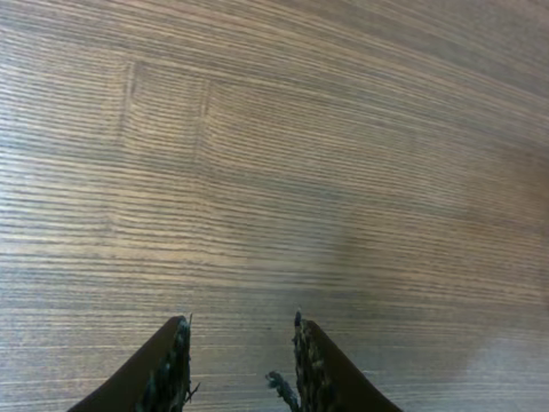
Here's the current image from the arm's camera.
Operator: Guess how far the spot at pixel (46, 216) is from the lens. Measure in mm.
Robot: roughly 155 millimeters
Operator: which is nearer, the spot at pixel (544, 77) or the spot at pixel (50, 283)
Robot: the spot at pixel (50, 283)
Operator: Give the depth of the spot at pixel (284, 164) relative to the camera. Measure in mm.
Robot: roughly 202 millimeters
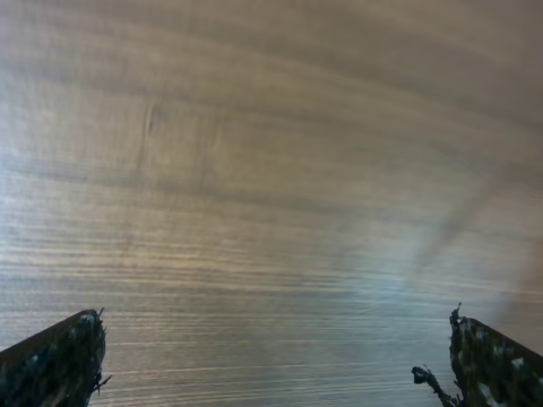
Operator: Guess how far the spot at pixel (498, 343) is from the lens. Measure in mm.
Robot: roughly 77 millimeters
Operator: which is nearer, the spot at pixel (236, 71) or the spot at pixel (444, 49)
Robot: the spot at pixel (236, 71)
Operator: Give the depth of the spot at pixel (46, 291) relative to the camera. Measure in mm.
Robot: roughly 187 millimeters
